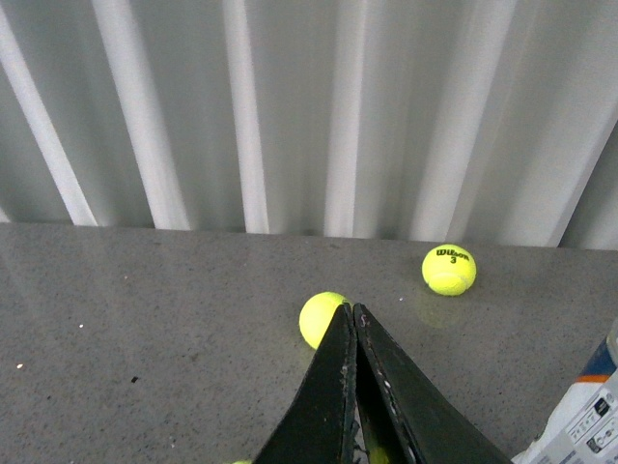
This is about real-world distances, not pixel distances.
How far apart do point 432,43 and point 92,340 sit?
21.50 inches

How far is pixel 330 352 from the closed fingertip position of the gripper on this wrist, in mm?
24

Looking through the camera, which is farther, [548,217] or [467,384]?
[548,217]

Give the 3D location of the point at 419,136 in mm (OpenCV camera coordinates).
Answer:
(160, -145, 553)

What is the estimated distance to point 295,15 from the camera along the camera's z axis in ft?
1.52

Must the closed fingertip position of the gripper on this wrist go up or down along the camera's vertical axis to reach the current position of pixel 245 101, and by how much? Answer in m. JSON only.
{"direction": "up", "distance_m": 0.200}

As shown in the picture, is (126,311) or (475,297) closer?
(126,311)

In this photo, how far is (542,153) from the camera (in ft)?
1.81

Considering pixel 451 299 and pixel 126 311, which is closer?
pixel 126 311

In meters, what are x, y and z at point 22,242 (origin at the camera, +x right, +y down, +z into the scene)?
(-0.452, 0.007, 0.603)

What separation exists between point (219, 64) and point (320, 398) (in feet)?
1.71

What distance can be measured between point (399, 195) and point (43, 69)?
1.711 ft

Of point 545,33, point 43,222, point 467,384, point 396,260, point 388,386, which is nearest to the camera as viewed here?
point 388,386

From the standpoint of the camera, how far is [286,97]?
1.703 feet

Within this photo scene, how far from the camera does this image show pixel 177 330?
18.24 inches

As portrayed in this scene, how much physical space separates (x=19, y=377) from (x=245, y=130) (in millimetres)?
389

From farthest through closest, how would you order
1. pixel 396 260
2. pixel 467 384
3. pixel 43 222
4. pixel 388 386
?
pixel 43 222 > pixel 396 260 > pixel 467 384 > pixel 388 386

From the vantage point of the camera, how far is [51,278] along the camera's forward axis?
1.751 feet

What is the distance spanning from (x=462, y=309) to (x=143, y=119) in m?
0.50

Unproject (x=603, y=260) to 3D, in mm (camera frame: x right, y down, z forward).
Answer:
(478, 37, 618)

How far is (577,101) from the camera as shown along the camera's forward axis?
50.0 cm

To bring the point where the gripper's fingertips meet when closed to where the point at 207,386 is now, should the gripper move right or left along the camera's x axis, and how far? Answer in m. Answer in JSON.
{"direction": "left", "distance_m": 0.115}

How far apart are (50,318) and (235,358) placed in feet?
0.80

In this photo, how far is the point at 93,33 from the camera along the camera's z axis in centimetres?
48.7

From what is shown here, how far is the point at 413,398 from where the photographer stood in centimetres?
6.7

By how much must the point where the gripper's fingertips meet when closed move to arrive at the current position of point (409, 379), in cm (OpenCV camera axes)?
(1.0, 0.5, -3.0)

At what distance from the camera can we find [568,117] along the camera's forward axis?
1.689 feet
